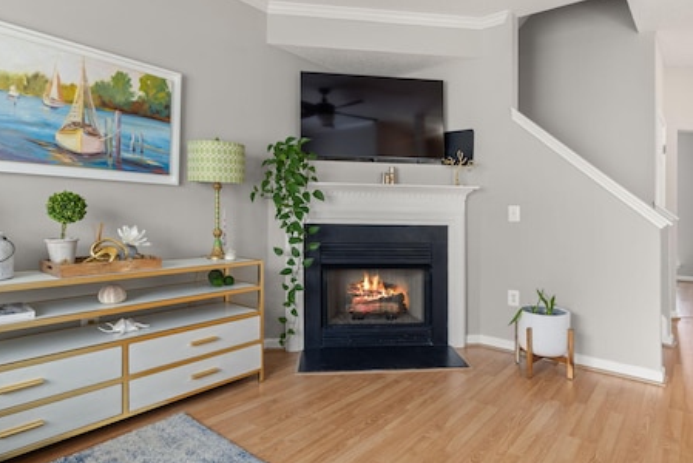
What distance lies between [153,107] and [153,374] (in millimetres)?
1503

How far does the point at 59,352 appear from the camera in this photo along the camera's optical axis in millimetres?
1845

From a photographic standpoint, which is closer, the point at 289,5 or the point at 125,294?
the point at 125,294

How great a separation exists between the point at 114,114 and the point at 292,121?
1.22 m

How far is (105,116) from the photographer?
7.57ft

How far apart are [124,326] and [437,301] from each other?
2.06m

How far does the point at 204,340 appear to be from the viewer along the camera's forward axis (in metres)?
2.28

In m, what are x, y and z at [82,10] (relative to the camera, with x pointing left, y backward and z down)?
(1.37, -2.24, -1.17)

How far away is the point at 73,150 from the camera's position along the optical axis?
221 cm

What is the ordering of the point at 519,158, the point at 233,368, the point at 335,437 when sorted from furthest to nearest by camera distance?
the point at 519,158 → the point at 233,368 → the point at 335,437

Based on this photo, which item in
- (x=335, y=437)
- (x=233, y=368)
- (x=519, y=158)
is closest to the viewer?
(x=335, y=437)

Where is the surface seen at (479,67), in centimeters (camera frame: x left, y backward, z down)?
(-106, -305, -130)

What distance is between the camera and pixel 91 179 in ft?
7.52

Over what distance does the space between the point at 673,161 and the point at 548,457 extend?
10.9 ft

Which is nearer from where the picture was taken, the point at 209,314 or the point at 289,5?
the point at 209,314

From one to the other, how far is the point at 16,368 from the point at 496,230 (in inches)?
111

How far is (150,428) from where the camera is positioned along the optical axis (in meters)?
2.02

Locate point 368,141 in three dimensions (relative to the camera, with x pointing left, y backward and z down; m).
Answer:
(-0.19, -3.15, -0.71)

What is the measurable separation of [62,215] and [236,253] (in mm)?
1129

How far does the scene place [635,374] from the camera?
238 centimetres

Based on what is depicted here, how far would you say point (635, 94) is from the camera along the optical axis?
2938 millimetres

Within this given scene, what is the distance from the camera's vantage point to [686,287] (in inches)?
204

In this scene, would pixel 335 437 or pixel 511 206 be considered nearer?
pixel 335 437
